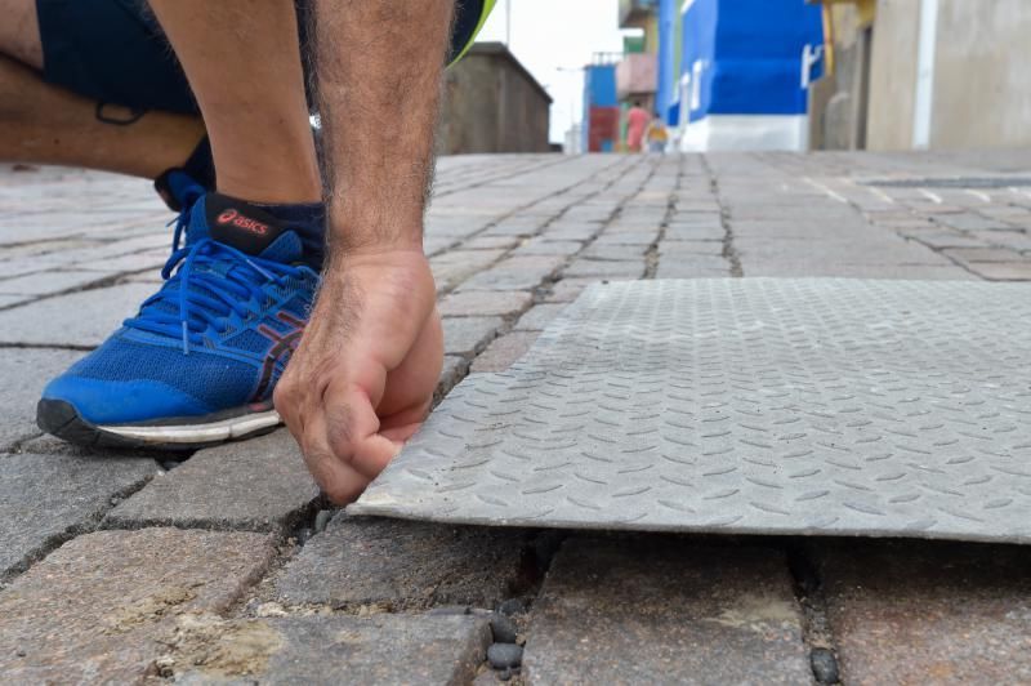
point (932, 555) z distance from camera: 31.4 inches
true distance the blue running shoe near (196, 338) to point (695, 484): 14.8 inches
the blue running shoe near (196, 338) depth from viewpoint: 40.2 inches
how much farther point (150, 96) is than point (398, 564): 14.7 inches
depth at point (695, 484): 31.5 inches
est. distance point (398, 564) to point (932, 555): 10.6 inches
